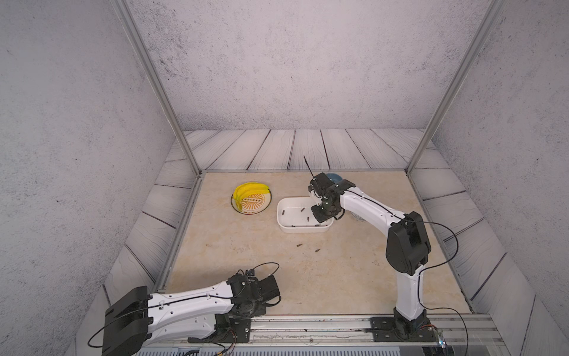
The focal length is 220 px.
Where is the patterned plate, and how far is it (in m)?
(251, 204), 1.083 m
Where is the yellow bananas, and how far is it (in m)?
(241, 190), 1.075 m
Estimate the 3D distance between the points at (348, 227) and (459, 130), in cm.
59.8
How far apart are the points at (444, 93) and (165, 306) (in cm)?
120.0
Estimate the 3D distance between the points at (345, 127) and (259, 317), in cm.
86.4
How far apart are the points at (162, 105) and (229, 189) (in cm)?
47.4
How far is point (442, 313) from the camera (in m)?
0.783
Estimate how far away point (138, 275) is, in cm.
79.7
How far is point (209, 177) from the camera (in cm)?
122.8
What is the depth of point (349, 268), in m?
0.885
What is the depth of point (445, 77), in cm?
89.5
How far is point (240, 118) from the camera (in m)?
1.032
